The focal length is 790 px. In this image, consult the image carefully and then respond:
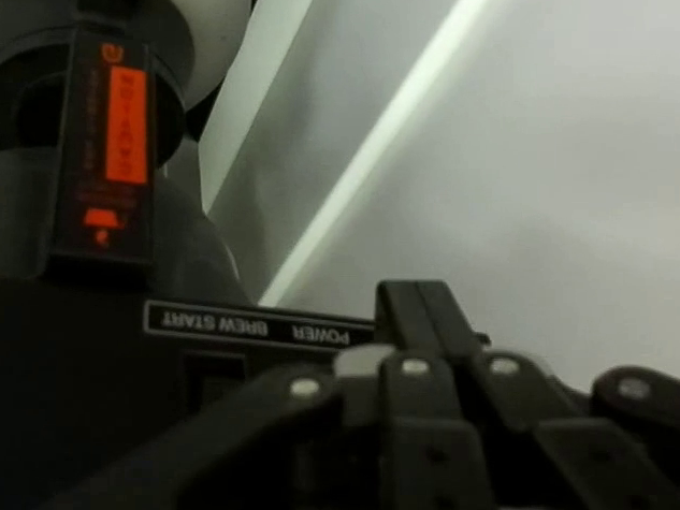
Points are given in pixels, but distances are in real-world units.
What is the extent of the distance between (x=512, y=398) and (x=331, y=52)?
1.340 ft

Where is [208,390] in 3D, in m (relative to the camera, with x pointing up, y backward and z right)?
(-0.030, -0.175, -0.030)

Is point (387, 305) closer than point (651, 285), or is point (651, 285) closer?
point (387, 305)

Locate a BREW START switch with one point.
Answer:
[216,379]

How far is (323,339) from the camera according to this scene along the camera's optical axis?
198 mm

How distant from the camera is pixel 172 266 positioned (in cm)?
22.9

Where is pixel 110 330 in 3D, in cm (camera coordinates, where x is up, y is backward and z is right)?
(-1.7, -17.4, -5.2)

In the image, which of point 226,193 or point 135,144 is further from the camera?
point 226,193

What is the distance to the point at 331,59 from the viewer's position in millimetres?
499

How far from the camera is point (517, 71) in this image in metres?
0.340

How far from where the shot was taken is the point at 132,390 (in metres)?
0.168

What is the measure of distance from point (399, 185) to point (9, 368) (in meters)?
0.286

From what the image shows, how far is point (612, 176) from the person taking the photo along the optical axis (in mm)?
286

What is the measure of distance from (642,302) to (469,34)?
16.2 cm

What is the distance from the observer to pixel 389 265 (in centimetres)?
42.4

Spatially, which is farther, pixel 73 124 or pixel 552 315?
pixel 552 315

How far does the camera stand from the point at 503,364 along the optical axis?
131 mm

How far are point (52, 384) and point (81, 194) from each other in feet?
0.161

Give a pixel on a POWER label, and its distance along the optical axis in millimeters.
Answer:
(322, 334), 199 millimeters
